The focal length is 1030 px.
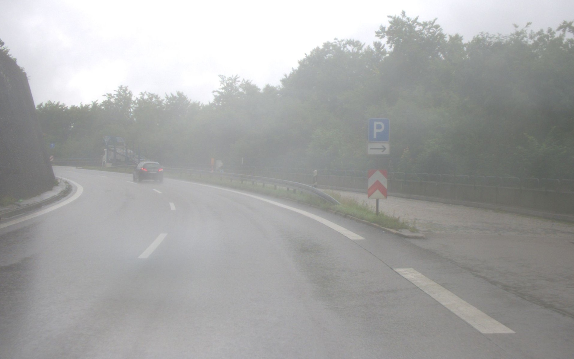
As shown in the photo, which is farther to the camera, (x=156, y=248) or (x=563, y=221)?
(x=563, y=221)

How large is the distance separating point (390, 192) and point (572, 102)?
1018 inches

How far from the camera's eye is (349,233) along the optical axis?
26.7m

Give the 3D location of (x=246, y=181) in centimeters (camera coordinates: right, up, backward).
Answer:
(-105, -5, -2676)

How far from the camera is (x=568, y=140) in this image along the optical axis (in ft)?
152

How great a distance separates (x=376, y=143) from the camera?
2655cm

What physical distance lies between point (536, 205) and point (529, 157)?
329 inches

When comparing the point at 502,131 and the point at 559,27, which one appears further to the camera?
the point at 559,27

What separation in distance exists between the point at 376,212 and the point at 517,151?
1159 inches

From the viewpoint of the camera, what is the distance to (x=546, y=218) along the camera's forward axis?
34188 mm

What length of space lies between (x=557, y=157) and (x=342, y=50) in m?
22.3

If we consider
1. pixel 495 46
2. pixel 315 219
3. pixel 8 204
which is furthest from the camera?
pixel 495 46

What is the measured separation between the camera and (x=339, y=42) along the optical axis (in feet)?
87.4

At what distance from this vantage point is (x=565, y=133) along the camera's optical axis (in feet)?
165

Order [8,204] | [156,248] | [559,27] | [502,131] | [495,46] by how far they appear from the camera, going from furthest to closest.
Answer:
[559,27] > [502,131] > [495,46] > [8,204] > [156,248]

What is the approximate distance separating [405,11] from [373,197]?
479 cm

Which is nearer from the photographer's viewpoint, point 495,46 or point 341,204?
point 341,204

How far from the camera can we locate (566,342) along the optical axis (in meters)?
8.91

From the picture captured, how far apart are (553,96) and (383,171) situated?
26.6m

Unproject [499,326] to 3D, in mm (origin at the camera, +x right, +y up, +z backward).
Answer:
(1986, -1365, -9682)

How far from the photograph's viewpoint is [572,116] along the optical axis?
5088 cm

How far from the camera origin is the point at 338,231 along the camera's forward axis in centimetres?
2672

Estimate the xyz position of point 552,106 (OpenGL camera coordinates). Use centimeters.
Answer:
(1308, 357, -5093)
